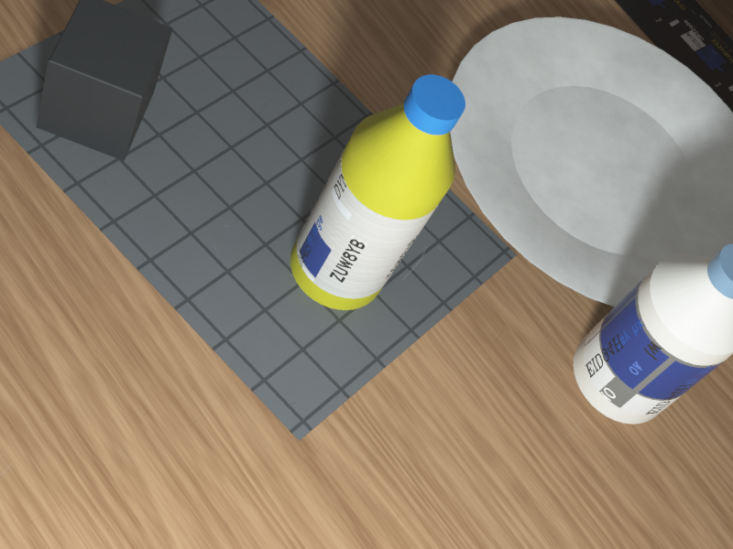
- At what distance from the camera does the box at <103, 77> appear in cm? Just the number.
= 73.1
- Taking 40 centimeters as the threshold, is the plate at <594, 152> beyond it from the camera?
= Yes
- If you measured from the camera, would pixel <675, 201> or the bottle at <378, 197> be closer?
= bottle at <378, 197>
